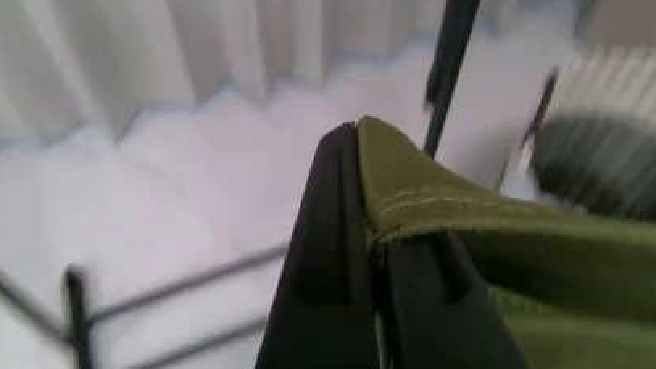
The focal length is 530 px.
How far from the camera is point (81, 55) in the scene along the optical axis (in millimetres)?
1147

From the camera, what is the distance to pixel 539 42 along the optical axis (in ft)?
5.466

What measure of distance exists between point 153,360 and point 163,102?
2.272 ft

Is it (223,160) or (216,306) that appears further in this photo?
(223,160)

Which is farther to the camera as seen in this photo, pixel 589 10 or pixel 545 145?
pixel 589 10

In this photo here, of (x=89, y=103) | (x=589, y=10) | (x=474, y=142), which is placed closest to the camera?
(x=89, y=103)

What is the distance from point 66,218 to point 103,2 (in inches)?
20.32

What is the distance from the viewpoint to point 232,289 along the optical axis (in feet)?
3.746

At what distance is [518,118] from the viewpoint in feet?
4.779

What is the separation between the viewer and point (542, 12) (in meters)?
1.759

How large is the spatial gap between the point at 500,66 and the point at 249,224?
36.16 inches

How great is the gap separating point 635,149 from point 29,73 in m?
1.338

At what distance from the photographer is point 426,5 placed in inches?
60.38

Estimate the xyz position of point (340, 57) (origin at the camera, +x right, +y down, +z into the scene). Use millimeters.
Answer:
(41, -394, 1589)

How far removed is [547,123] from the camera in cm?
102.7

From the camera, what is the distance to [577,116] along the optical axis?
1045 millimetres

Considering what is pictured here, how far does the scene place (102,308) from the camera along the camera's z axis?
110.7 centimetres

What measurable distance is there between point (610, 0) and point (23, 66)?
1.605 meters

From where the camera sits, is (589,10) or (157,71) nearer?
(157,71)

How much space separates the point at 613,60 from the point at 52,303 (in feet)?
3.996

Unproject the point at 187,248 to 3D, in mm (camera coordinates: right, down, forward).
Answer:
(-321, 147, 1196)

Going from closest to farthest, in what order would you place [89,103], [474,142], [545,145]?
1. [545,145]
2. [89,103]
3. [474,142]

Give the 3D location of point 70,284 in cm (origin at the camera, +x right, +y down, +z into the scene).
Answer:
(-54.6, 21.2, 109.7)
